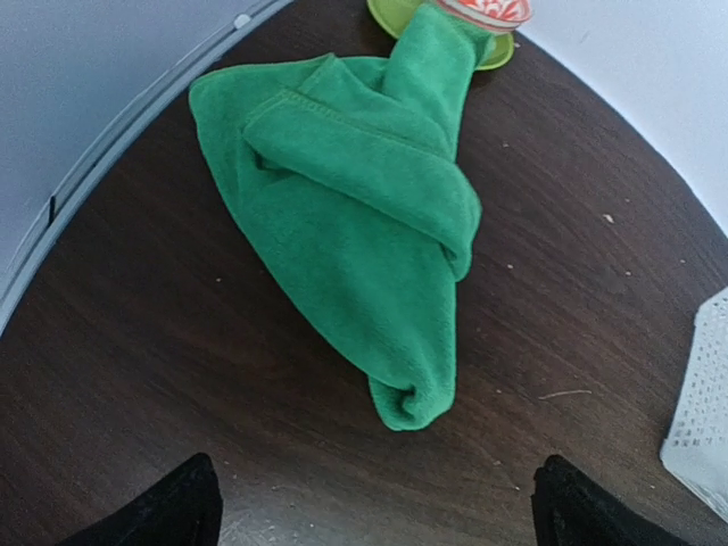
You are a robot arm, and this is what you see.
The camera's distance to the spot at x=498, y=462 comes out to 23.2 centimeters.
The z-distance from the camera to the spot at x=511, y=471 is 23.3 centimeters.
Comparing the spot at x=516, y=291 and the spot at x=76, y=432, the smaller distance from the camera belongs to the spot at x=76, y=432.
The spot at x=187, y=118 lies at roughly 23.2 centimeters from the camera.
Between the spot at x=373, y=69 and the spot at x=654, y=102, the one that lies farther from the camera is the spot at x=654, y=102.
